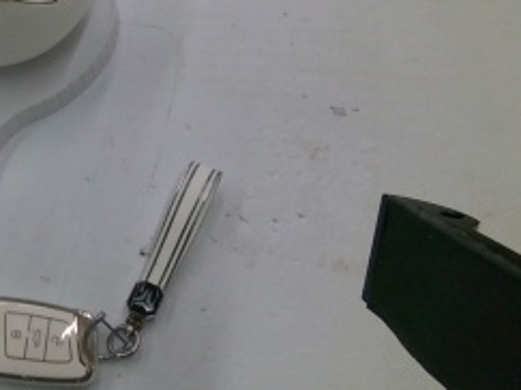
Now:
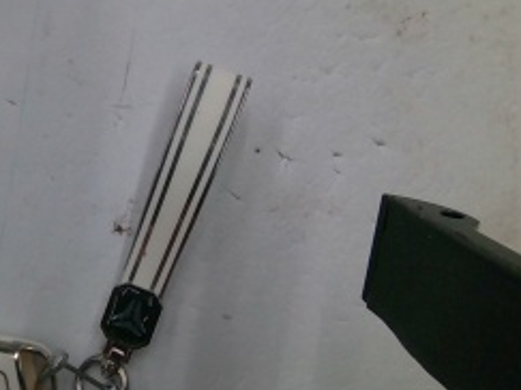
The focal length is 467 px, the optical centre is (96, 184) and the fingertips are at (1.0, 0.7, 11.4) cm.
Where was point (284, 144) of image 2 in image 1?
[243, 213]
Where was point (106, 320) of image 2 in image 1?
[130, 300]
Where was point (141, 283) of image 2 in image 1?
[152, 281]
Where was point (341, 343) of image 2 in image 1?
[274, 331]
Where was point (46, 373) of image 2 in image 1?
[91, 326]
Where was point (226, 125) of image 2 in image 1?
[206, 196]
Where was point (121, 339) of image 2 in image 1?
[138, 312]
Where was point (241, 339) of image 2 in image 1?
[211, 324]
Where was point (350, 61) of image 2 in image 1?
[284, 170]
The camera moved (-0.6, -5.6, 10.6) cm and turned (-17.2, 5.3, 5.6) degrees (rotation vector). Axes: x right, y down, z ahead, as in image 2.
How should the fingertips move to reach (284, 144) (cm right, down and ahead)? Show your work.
In image 1: (243, 213)
Lens distortion: small
Without the rotation = (243, 213) rotated by (17.2, -5.3, -5.6) degrees = (195, 59)
Shift in x = 195 - 284 = -89 px
Pixels from centre = 195 - 96 = 99 px
Depth = (focal length * move right - pixels from centre * move ahead) / shift = (467 * (-0.6) - 99 * 10.6) / (-89) = (-280.2 - 1049.4) / (-89) = -1329.6 / (-89) = 14.9 cm
Right of the camera = (x - centre x) * depth / focal length = (284 - 96) * 14.9 / 467 = 6.0 cm
Down from the camera = (y - centre y) * depth / focal length = (144 - 184) * 14.9 / 467 = -1.3 cm
Offset = (right, down, depth) - fingertips = (6.0, -1.3, 14.9) - (1.0, 0.7, 11.4) = (5.0, -2.0, 3.5) cm
Between the fingers? no
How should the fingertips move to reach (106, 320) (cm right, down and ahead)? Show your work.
In image 1: (130, 300)
Lens distortion: small
Without the rotation = (130, 300) rotated by (17.2, -5.3, -5.6) degrees = (90, 156)
Shift in y = 156 - 320 = -164 px
Pixels from centre = 156 - 184 = -28 px
Depth = (focal length * move down - pixels from centre * move ahead) / shift = (467 * (-5.6) - (-28) * 10.6) / (-164) = (-2615.2 - (-296.8)) / (-164) = -2318.4 / (-164) = 14.1 cm
Right of the camera = (x - centre x) * depth / focal length = (106 - 96) * 14.1 / 467 = 0.3 cm
Down from the camera = (y - centre y) * depth / focal length = (320 - 184) * 14.1 / 467 = 4.1 cm
Offset = (right, down, depth) - fingertips = (0.3, 4.1, 14.1) - (1.0, 0.7, 11.4) = (-0.7, 3.4, 2.7) cm
Between the fingers? no
